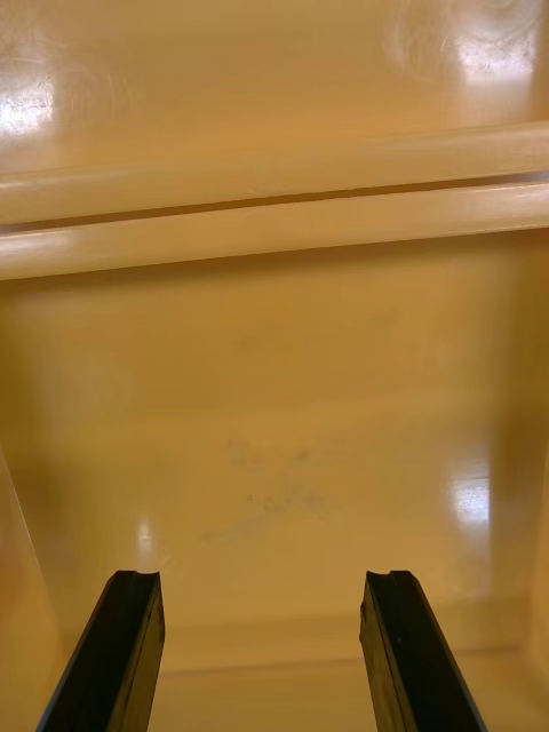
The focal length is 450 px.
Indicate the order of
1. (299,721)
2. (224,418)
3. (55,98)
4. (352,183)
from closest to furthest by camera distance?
(352,183) → (55,98) → (224,418) → (299,721)

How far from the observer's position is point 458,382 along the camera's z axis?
0.24 meters

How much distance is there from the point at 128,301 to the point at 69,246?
0.230 ft

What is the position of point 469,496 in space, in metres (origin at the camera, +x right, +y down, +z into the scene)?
(0.118, 0.076, 0.259)

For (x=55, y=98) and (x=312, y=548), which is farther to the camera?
(x=312, y=548)

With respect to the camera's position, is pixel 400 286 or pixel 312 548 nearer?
pixel 400 286

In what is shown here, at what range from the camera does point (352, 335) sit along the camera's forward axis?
0.23 metres

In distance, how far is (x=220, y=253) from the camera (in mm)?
151

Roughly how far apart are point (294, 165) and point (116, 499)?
0.20m

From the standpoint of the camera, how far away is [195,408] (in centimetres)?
23.7

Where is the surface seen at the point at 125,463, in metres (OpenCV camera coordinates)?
(-0.076, 0.054, 0.247)

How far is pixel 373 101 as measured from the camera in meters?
0.19

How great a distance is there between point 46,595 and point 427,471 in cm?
24.1

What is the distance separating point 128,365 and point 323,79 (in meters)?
0.16

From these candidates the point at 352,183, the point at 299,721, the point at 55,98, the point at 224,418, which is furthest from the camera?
the point at 299,721

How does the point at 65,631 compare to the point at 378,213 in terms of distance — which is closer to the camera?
the point at 378,213

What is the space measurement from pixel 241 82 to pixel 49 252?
111mm

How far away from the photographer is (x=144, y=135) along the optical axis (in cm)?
19.7

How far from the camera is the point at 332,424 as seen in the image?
24.2cm

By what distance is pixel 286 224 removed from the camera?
5.82 inches

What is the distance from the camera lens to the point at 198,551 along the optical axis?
0.27 m

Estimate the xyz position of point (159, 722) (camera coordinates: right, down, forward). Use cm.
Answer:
(-6.5, 22.0, 27.5)

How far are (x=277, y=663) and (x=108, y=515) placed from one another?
0.15m
